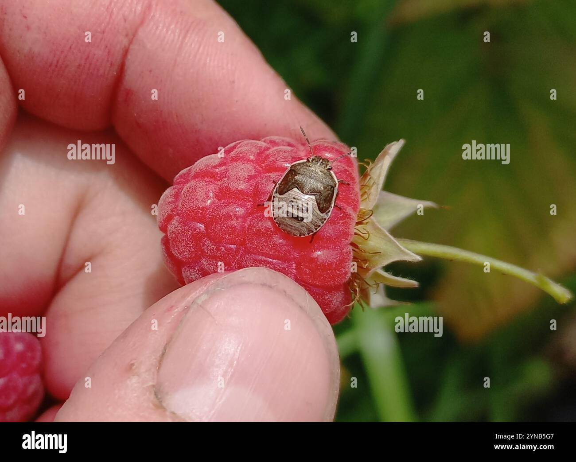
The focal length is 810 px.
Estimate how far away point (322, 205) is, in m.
0.091
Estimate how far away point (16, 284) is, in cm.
11.2
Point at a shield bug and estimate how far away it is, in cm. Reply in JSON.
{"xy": [305, 195], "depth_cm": 8.9}
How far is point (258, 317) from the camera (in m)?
0.088
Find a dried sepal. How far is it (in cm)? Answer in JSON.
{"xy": [396, 208], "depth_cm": 9.9}
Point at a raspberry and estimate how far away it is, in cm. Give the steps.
Location: (242, 225)
Edges: (161, 197), (349, 241)
Span in the image = sqrt((349 - 161)^2 + (241 - 197)^2) = 193 px
Actual span: about 2.2 cm
Distance from the camera = focal length * actual span / span in the image = 810 * 2.2 / 193 = 9.2 cm
